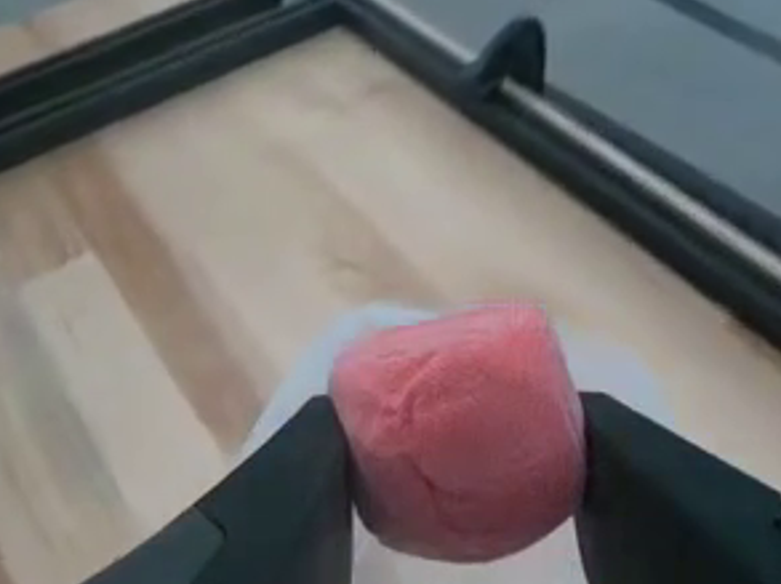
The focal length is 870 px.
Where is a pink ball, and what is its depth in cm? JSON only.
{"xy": [449, 388], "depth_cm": 9.2}
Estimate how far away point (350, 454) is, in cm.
9.3
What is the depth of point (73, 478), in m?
0.375
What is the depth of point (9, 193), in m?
0.516
